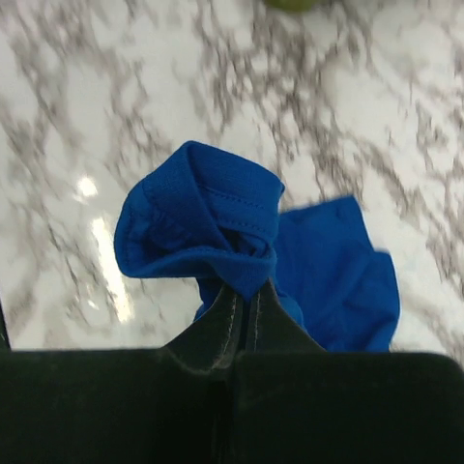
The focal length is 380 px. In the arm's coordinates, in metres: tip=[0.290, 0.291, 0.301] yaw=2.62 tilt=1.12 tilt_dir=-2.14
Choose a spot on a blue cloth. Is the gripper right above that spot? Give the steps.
Blue cloth: at (201, 219)
Spot straight below the gripper: (251, 284)
Gap right in the picture: about -0.018 m
Gap up in the picture: about 0.017 m
Picture right, in the arm's axes = (cos(yaw), sin(yaw)) = (cos(2.62), sin(2.62)) = (-0.867, 0.498)
Picture up, in the arm's axes = (-sin(yaw), cos(yaw)) = (-0.498, -0.867)
Move = gap right * picture right + gap up * picture up = -0.018 * (-0.867, 0.498) + 0.017 * (-0.498, -0.867) = (0.007, -0.024) m
Goal = tip + move = (0.290, 0.291) + (0.007, -0.024) = (0.297, 0.267) m
Length of the move = sqrt(0.007^2 + (-0.024)^2) = 0.025 m
Lined up (within 0.02 m)? 0.025 >= 0.02, so no
